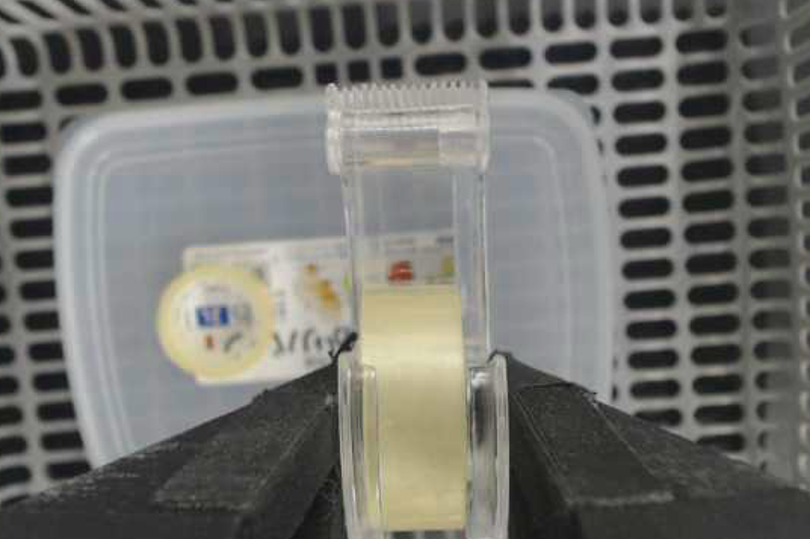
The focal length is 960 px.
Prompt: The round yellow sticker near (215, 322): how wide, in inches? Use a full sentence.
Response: The physical width of the round yellow sticker near (215, 322) comes out to 1.6 in.

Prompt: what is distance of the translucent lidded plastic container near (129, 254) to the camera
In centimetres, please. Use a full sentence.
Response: Relative to the camera, the translucent lidded plastic container near (129, 254) sits at a depth of 36.4 cm.

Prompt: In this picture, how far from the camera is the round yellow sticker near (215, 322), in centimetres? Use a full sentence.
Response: The round yellow sticker near (215, 322) lies at roughly 36.9 cm from the camera.

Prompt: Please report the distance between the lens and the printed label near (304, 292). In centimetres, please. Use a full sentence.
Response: The estimated depth of the printed label near (304, 292) from the camera is 36.9 cm.

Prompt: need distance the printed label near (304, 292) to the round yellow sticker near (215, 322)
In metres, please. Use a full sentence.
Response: The direct distance between the printed label near (304, 292) and the round yellow sticker near (215, 322) works out to 0.036 m.

